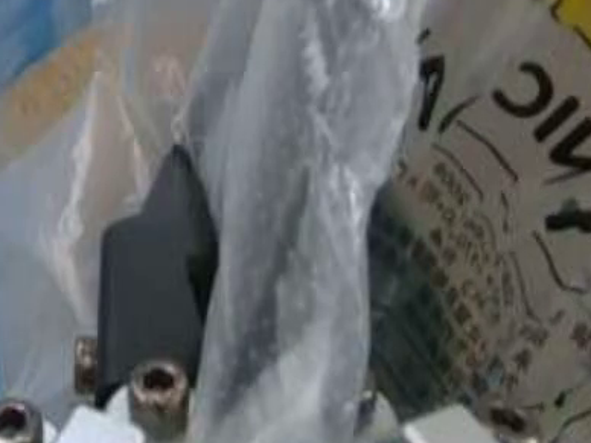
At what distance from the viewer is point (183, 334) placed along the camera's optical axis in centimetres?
11.4

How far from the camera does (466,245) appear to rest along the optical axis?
245 mm

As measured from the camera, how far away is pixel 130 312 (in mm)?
117

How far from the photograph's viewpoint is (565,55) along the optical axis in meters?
0.213

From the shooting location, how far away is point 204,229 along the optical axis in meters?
0.128

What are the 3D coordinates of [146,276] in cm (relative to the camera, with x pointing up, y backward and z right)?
(-0.7, -12.2, -2.5)

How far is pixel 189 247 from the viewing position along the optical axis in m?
0.126

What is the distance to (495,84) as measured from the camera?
221 mm

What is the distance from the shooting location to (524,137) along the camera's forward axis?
0.751 ft

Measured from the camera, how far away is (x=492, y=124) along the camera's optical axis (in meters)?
0.227
